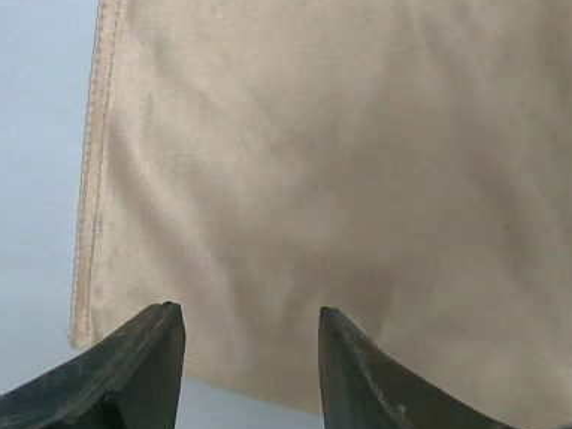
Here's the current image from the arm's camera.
### Pixel (81, 33) to pixel (242, 374), how far?
(a) 87 mm
(b) 182 mm
(c) 126 mm
c

### Compute the depth of pixel (257, 169) in camera coordinates.
(a) 189 mm
(b) 107 mm
a

### Depth estimate for pixel (378, 38), please.
(a) 177 mm
(b) 103 mm
(c) 60 mm
a

### Tell me which of pixel (64, 117) and pixel (345, 355) is more distant from the lens.
(a) pixel (345, 355)
(b) pixel (64, 117)
b

### Let me know the depth of pixel (242, 374).
(a) 205 mm
(b) 330 mm
a

### Find the distance between pixel (81, 33) and the camera.
(a) 187 mm
(b) 394 mm
a

